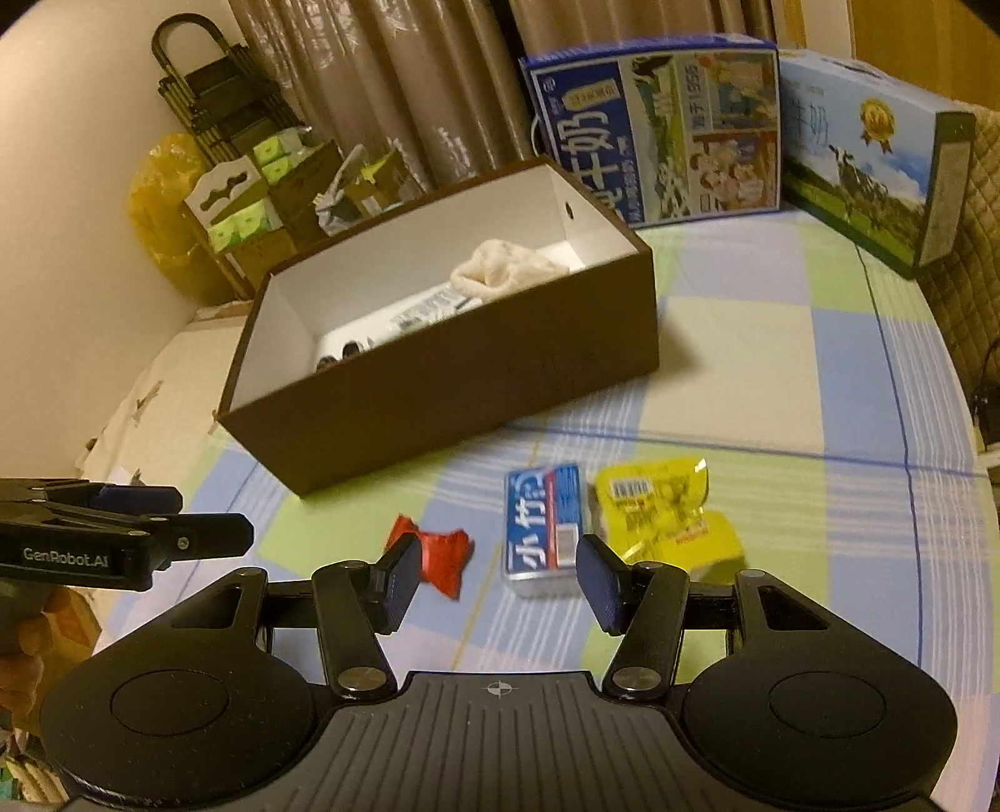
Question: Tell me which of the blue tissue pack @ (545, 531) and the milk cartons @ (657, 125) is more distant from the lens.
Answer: The milk cartons is the farther one.

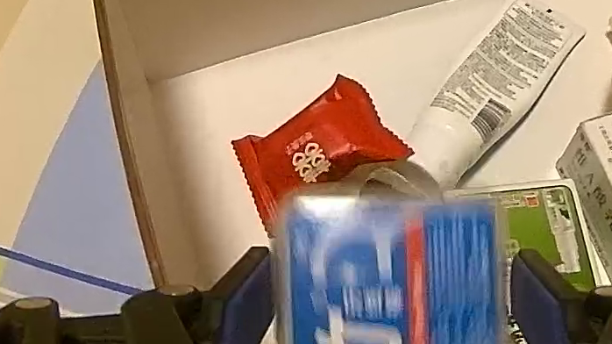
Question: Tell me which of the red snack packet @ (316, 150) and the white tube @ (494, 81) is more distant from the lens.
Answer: The white tube is the farther one.

